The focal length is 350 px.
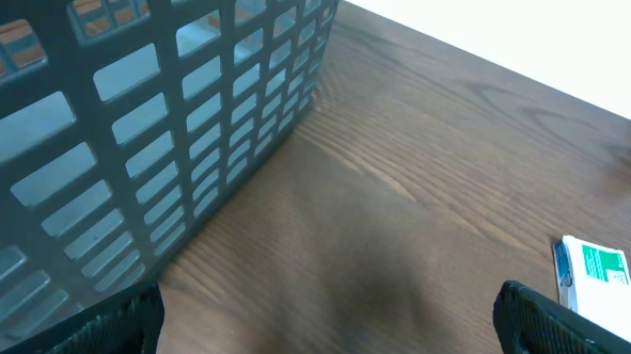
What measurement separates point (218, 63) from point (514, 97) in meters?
0.455

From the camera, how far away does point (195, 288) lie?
0.263 m

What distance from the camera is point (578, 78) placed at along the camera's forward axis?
499mm

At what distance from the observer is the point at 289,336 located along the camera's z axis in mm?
251

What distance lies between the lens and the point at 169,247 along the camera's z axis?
240 millimetres

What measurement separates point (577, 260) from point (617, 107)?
13.59 inches

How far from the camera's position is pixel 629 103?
48.5 cm

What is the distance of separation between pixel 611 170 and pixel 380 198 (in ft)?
1.035

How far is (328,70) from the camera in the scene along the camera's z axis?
458 millimetres

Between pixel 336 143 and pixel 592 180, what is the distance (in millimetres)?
310

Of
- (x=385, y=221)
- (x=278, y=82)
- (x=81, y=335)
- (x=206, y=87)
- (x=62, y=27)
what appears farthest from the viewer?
(x=385, y=221)

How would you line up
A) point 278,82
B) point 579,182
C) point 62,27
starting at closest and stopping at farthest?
point 62,27, point 278,82, point 579,182

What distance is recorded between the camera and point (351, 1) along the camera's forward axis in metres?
0.602

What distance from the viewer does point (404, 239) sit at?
314 mm

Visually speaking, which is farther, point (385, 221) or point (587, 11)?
point (587, 11)

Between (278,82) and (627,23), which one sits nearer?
(278,82)

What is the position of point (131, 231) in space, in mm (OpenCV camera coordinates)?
(-95, 28, 181)

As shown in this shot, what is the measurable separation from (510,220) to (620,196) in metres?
0.164

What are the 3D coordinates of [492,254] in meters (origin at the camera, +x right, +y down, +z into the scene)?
(0.165, 0.072, 0.317)

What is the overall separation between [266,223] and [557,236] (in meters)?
0.291

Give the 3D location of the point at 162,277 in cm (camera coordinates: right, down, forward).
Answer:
(-11.5, 7.6, 26.3)

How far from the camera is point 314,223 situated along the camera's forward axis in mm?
312

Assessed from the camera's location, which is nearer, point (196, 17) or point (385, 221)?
point (196, 17)
